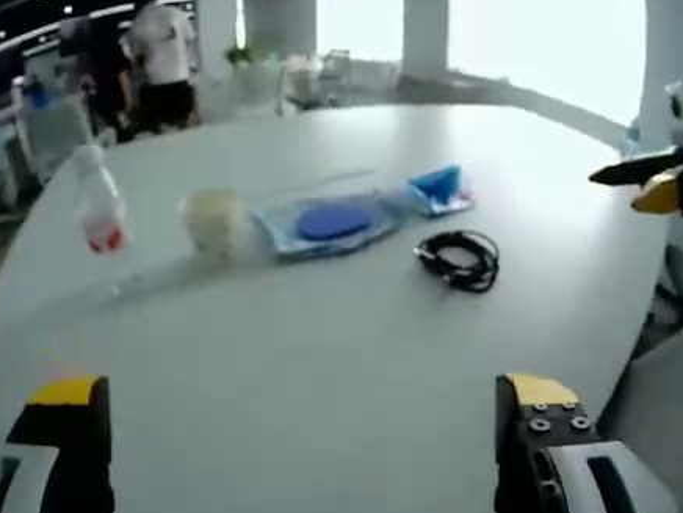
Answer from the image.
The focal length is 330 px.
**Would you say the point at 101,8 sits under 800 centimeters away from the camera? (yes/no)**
Yes

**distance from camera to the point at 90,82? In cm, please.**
173.9 centimeters

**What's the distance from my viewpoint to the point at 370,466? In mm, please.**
208 millimeters

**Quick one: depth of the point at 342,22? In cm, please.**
340.9 centimeters

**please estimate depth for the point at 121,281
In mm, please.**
346 millimeters

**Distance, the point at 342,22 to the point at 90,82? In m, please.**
3.025 meters

